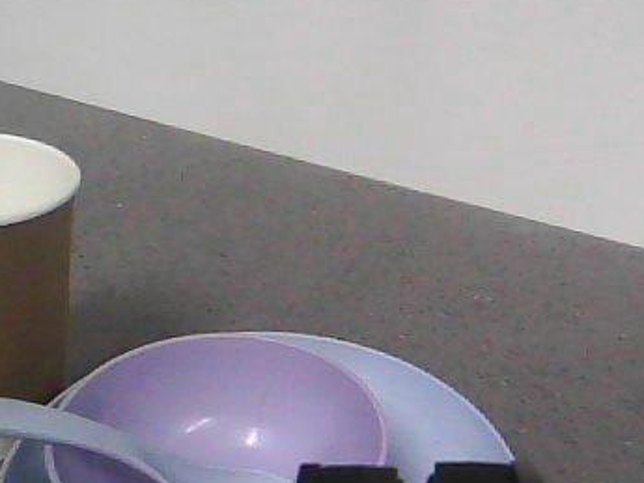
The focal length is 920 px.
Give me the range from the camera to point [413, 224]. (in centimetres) Somewhere near 69.6 cm.
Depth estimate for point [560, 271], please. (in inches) Its depth is about 25.5 in.
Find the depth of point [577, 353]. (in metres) Looks like 0.557 m.
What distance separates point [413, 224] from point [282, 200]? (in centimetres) ~10.1 cm
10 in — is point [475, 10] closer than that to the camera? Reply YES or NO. NO.
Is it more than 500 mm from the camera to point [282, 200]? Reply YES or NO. YES.
